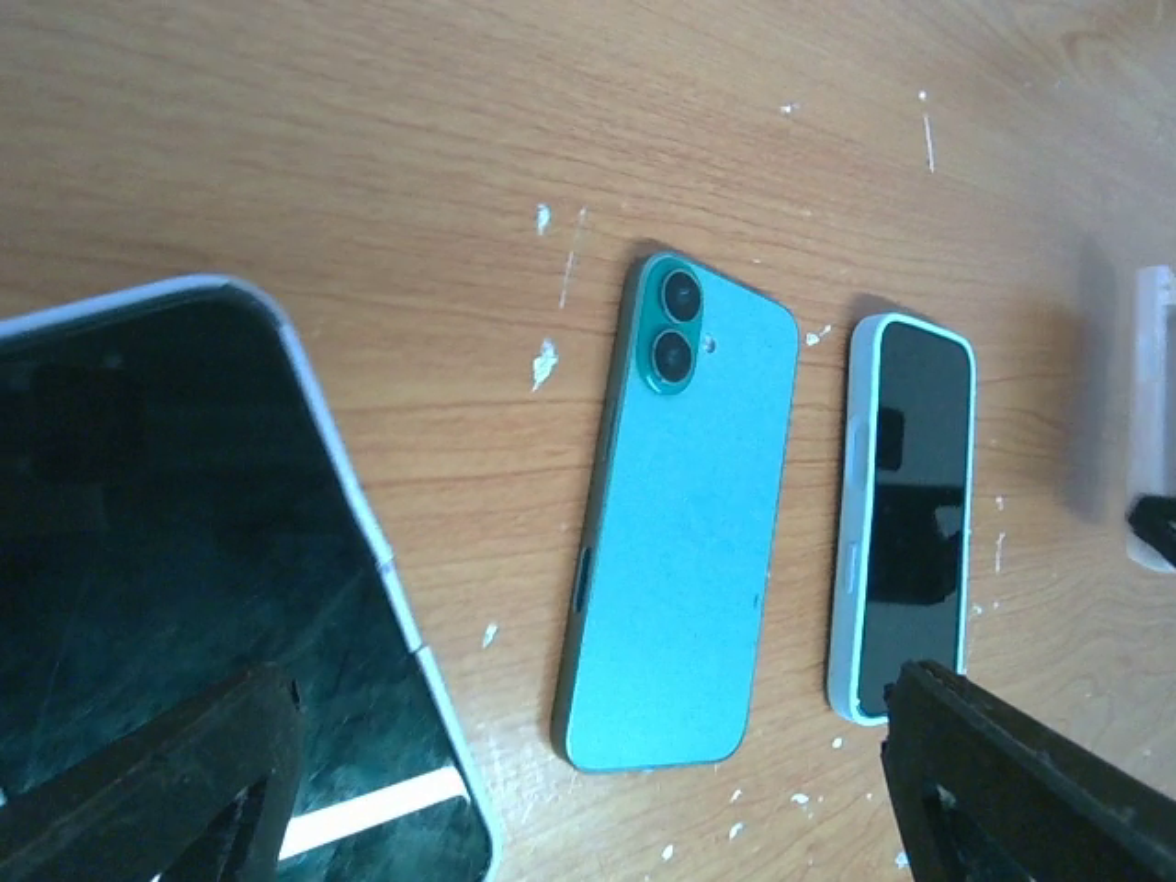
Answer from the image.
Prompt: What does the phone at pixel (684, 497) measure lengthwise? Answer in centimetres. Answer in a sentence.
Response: Measured end to end, the phone at pixel (684, 497) is approximately 14.5 cm.

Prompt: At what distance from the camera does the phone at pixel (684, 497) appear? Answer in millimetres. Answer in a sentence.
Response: Looking through the camera, the phone at pixel (684, 497) is about 210 mm away.

